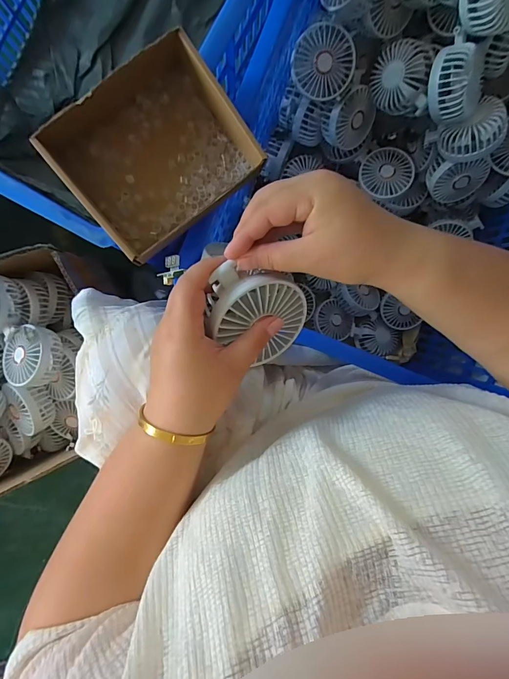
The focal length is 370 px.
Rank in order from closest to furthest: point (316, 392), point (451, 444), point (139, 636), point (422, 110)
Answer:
point (139, 636) → point (451, 444) → point (316, 392) → point (422, 110)

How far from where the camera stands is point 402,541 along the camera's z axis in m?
0.208

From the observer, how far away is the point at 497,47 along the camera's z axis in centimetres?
47.0

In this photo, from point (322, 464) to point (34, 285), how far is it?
1.727 feet

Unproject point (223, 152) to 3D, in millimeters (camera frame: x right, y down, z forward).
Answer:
(-31, -192, 383)

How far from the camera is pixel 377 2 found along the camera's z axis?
464 mm

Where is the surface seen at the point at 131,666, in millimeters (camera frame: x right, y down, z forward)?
(-68, 180, 205)

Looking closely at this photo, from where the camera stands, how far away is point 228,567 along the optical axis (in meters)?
0.230

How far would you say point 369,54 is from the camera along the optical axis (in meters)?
0.540

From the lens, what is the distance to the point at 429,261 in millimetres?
253

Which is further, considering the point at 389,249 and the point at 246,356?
the point at 246,356

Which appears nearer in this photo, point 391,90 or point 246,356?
point 246,356

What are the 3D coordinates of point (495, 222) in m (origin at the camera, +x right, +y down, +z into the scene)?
(0.403, -0.196, 0.625)

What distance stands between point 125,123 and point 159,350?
0.237 meters

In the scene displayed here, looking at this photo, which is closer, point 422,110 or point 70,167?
point 70,167

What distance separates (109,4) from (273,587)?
919mm

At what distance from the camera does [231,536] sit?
0.807ft

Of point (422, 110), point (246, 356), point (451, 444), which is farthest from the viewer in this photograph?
point (422, 110)

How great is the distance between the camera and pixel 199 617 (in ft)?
0.710

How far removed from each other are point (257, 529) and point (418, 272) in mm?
205

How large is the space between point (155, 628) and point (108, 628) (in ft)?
0.179

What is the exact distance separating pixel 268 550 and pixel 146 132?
38.4cm

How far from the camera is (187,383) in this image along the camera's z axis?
0.900ft
